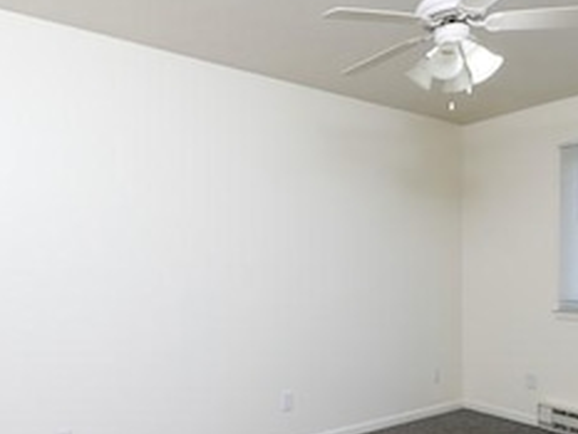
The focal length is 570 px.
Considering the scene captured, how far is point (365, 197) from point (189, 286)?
1654 mm

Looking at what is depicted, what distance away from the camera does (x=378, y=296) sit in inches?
175

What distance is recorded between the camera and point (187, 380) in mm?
3372

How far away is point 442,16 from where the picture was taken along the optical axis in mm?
2319

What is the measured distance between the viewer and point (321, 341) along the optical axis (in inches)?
160

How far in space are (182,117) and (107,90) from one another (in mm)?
457

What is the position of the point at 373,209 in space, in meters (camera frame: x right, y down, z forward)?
(0.66, 0.01, 4.49)

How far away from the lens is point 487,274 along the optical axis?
194 inches

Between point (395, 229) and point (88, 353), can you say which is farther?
point (395, 229)

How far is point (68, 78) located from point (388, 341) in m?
2.93

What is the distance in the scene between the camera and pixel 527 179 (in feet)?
15.5

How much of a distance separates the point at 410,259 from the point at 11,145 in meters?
3.06

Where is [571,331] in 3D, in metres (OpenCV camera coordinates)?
(2.16, 0.92, 4.27)

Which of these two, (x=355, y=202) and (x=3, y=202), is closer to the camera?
(x=3, y=202)

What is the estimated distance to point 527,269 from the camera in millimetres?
4641

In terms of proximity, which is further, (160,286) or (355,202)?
(355,202)

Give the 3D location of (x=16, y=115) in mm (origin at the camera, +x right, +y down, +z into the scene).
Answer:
(-1348, -456, 2944)

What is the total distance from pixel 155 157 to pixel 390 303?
222 centimetres

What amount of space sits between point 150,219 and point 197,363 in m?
0.92

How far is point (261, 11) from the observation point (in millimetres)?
2981

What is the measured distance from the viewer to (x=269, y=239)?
3.86m
